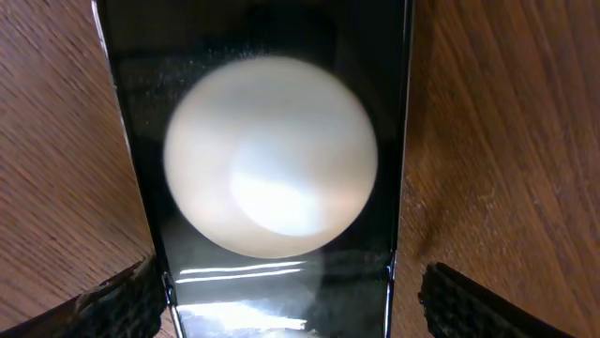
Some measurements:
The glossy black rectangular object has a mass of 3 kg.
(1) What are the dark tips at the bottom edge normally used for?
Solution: They are gripper fingers, used for grasping and holding objects.
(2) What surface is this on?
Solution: A brown wood-grain surface.
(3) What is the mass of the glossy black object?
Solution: 3 kg
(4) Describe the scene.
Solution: A glossy black rectangular object with a large pale round shape on its face lies on brown wood grain. Bright reflections show on its shiny surface. Two dark gripper fingertips reach in from the bottom corners.
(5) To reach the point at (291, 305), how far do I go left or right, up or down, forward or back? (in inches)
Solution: 0.1 left, 0.5 down and 0.0 back
